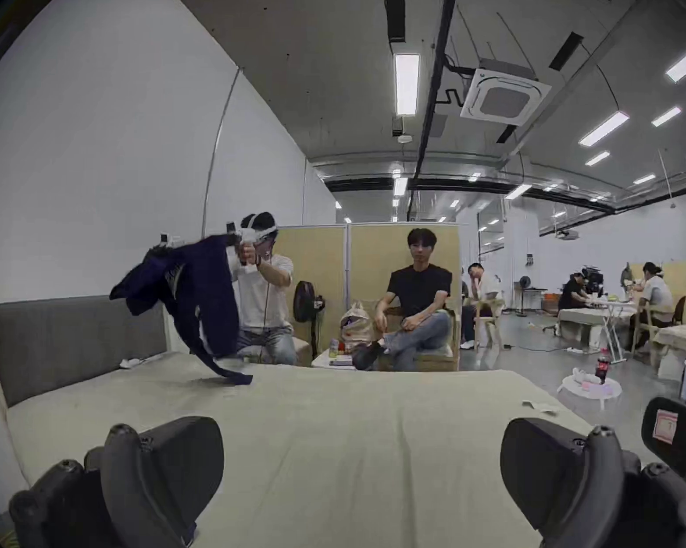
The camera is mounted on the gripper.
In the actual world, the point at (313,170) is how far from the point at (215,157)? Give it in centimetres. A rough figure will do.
305 centimetres
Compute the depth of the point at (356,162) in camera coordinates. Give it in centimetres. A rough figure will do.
716 centimetres
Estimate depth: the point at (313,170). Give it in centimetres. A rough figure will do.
467 centimetres
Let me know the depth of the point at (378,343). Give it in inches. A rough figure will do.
55 inches
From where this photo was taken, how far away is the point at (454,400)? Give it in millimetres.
737 millimetres
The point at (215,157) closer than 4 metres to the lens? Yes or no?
Yes
